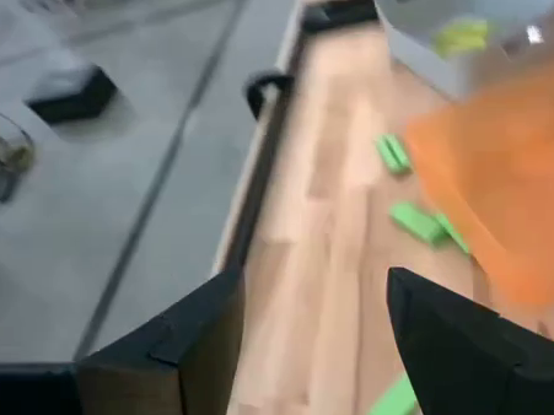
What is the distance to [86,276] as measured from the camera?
5.954 feet

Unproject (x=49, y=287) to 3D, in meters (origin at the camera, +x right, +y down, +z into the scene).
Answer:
(-1.065, 0.378, 1.855)

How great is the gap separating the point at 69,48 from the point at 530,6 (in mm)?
3767

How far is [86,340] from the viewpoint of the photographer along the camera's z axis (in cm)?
160.1

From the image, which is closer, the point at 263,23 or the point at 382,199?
the point at 382,199

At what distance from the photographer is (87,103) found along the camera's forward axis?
2551 mm

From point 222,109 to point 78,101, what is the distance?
1.051m

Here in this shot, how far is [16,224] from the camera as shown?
224.0 cm

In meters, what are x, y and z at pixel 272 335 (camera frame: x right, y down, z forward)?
(-0.005, 0.123, 0.379)

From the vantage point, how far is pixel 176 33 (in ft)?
9.584

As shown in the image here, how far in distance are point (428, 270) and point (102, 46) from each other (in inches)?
136.31

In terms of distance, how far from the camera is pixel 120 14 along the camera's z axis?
3332 mm

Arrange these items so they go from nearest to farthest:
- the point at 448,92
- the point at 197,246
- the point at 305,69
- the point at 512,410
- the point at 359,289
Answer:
the point at 512,410 < the point at 359,289 < the point at 448,92 < the point at 305,69 < the point at 197,246

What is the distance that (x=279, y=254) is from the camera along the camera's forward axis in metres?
0.431

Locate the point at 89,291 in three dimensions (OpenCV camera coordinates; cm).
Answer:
(-83.5, 37.4, 176.0)

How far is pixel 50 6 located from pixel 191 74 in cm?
255.7

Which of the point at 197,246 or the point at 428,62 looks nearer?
the point at 428,62

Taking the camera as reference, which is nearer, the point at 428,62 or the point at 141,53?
the point at 428,62

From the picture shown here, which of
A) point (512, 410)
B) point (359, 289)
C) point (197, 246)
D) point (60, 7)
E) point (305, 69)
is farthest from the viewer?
point (60, 7)

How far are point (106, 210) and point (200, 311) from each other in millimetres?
2147

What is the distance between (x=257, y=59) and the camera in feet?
7.786

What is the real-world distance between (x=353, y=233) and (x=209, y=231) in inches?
53.92

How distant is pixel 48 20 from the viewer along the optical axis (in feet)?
12.590
